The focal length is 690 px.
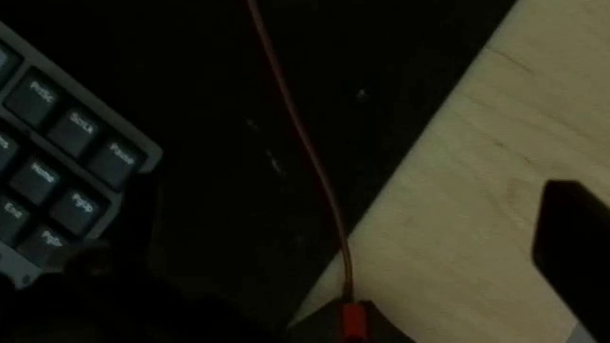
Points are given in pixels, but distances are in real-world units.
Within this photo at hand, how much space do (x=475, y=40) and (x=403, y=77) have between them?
1.63 inches

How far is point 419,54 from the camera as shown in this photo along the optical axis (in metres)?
0.335

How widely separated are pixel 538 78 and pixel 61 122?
0.231m

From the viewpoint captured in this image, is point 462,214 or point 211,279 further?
point 462,214

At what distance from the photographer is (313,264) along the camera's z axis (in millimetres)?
331

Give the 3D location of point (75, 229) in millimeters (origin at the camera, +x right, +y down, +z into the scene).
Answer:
(-88, 23, 262)

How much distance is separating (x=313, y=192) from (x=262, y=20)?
0.272ft

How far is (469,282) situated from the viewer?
357mm

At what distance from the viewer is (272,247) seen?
1.065 ft

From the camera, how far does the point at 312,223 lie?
12.95 inches

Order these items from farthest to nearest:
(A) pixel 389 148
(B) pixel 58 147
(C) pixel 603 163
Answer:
(C) pixel 603 163 > (A) pixel 389 148 > (B) pixel 58 147

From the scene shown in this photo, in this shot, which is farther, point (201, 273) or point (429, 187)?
point (429, 187)

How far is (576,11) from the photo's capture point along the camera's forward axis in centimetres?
35.7

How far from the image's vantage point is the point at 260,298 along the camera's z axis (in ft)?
1.070

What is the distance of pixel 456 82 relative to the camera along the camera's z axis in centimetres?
34.2

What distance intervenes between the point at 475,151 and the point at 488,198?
25 millimetres

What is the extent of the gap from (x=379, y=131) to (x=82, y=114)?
0.466 ft

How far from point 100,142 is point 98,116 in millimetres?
11

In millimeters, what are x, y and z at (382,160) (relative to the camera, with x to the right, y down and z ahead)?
(36, -5, 335)

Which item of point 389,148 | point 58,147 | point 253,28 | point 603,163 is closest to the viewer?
point 58,147

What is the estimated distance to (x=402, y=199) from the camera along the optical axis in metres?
0.341

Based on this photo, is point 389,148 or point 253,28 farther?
point 389,148

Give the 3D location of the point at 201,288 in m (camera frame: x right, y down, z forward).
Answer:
(-0.048, 0.053, 0.318)
